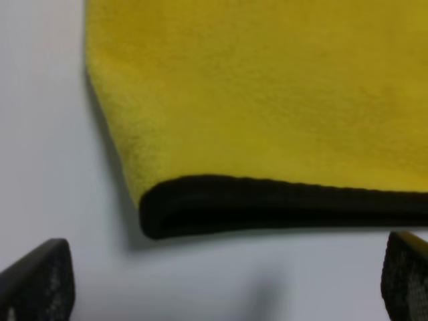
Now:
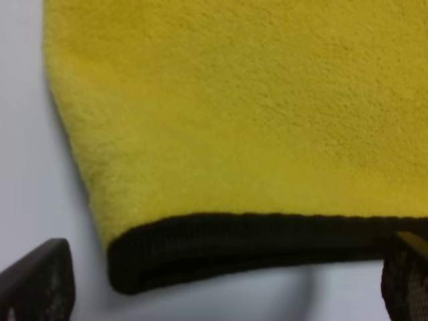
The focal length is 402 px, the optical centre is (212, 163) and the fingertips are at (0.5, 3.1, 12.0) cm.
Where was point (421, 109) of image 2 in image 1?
[387, 104]
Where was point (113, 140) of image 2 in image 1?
[143, 120]
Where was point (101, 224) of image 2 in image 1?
[135, 182]
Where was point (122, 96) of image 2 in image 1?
[147, 89]
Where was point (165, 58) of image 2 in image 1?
[179, 60]
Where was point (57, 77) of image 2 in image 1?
[98, 73]
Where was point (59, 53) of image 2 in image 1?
[98, 55]
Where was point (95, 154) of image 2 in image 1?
[129, 131]
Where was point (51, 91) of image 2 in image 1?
[92, 85]
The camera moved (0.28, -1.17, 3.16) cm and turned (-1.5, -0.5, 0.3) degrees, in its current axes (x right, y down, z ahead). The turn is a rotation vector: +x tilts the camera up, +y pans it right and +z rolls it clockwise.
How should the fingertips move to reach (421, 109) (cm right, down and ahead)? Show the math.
Same point in image 1: (387, 104)
Lens distortion: small
With the camera's turn undone = (387, 104) rotated by (1.5, 0.5, -0.3) degrees = (392, 92)
Disparity in x = 392 - 421 = -29 px
Pixels from centre = 392 - 212 = 180 px
Depth = (focal length * move right - pixels from centre * move ahead) / disparity = (402 * 0.28 - 180 * 3.16) / (-29) = (112.56 - 568.8) / (-29) = -456.24 / (-29) = 15.7 cm
Right of the camera = (x - centre x) * depth / focal length = (421 - 212) * 15.7 / 402 = 8.2 cm
Down from the camera = (y - centre y) * depth / focal length = (109 - 163) * 15.7 / 402 = -2.1 cm
From the fingertips = (right, down, depth) - fingertips = (8.2, -2.1, 15.7) - (0.5, 3.1, 12.0) = (7.7, -5.2, 3.7) cm
Between the fingers? no
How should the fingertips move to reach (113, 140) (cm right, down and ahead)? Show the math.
Same point in image 1: (143, 120)
Lens distortion: small
With the camera's turn undone = (143, 120) rotated by (1.5, 0.5, -0.3) degrees = (146, 110)
Disparity in x = 146 - 113 = 33 px
Pixels from centre = 146 - 212 = -66 px
Depth = (focal length * move right - pixels from centre * move ahead) / disparity = (402 * 0.28 - (-66) * 3.16) / 33 = (112.56 - (-208.56)) / 33 = 321.12 / 33 = 9.7 cm
Right of the camera = (x - centre x) * depth / focal length = (113 - 212) * 9.7 / 402 = -2.4 cm
Down from the camera = (y - centre y) * depth / focal length = (140 - 163) * 9.7 / 402 = -0.6 cm
From the fingertips = (right, down, depth) - fingertips = (-2.4, -0.6, 9.7) - (0.5, 3.1, 12.0) = (-2.9, -3.7, -2.3) cm
Between the fingers? no
